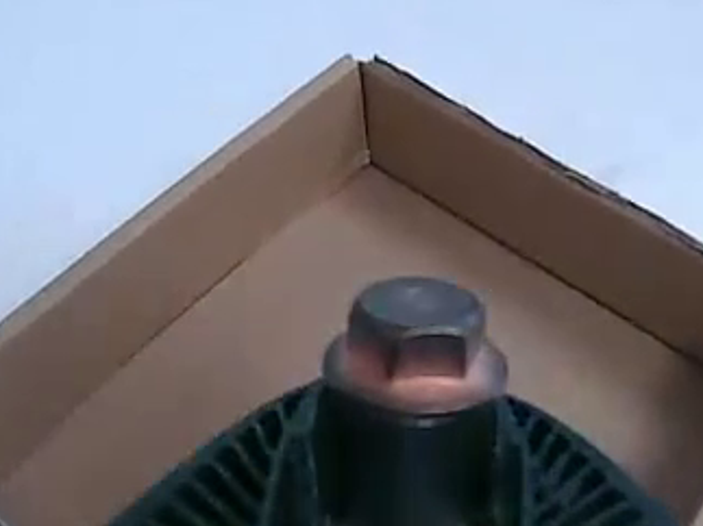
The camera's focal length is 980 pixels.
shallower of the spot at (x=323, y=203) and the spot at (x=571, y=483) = spot at (x=571, y=483)
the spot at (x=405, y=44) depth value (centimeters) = 37
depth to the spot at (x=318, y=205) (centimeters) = 32
